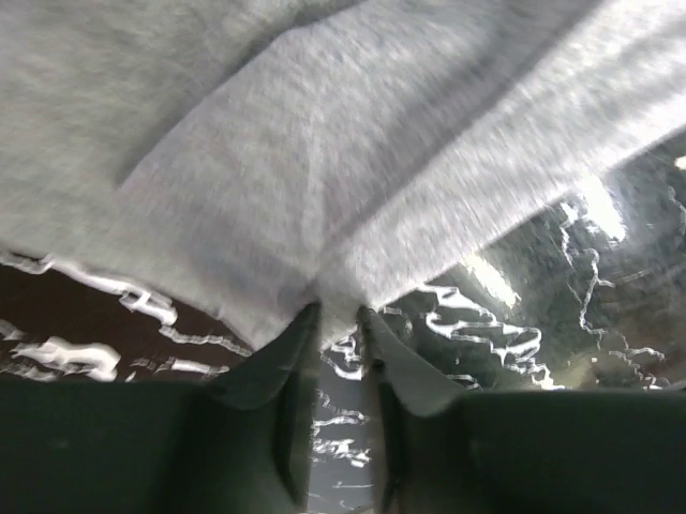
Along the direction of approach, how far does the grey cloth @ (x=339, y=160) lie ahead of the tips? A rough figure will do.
Roughly 0.02 meters

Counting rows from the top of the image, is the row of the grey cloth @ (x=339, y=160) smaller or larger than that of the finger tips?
Smaller

